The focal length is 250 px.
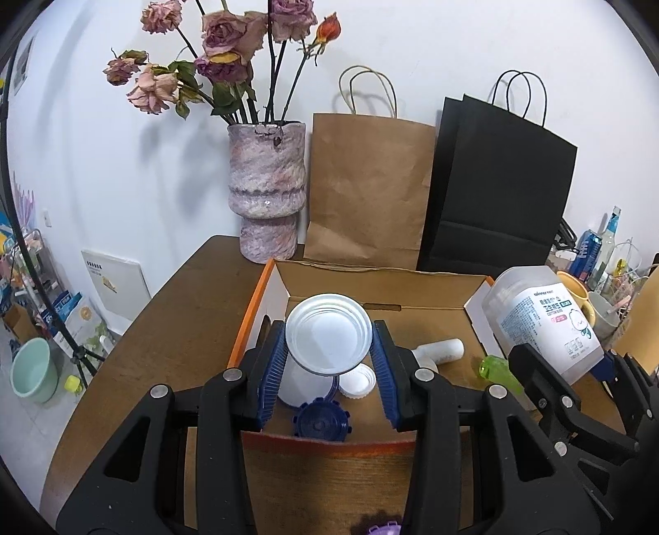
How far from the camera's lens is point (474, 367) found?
0.272 metres

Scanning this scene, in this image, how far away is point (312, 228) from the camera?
45.6cm

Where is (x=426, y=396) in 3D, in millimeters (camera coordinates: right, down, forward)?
(29, 40, 63)

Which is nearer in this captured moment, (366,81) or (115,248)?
(366,81)

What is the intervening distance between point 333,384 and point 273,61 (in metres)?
0.375

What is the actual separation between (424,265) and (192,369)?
1.248 feet

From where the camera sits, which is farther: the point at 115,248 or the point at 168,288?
the point at 115,248

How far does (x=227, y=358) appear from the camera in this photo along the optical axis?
0.267 m

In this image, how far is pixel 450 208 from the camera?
346 mm

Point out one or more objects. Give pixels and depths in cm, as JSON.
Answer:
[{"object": "wooden table", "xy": [165, 329], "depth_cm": 28.6}, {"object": "container", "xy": [540, 321], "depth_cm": 9.7}, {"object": "open cardboard box", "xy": [264, 305], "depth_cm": 27.2}, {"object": "black paper bag", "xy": [498, 194], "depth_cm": 32.0}, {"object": "dark blue ribbed cap", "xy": [321, 420], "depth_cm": 19.4}, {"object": "small white cap", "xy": [356, 381], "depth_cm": 24.2}]

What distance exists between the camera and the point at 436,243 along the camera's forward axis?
376 millimetres

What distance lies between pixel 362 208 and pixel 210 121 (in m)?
0.354

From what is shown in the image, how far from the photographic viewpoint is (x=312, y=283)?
34.9cm

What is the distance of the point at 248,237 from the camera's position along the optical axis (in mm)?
419

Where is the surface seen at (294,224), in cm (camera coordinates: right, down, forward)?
(-5.9, -6.5, 44.4)

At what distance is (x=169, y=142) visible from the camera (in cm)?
44.3

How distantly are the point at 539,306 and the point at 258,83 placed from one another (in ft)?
1.645

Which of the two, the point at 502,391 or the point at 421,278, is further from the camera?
the point at 421,278
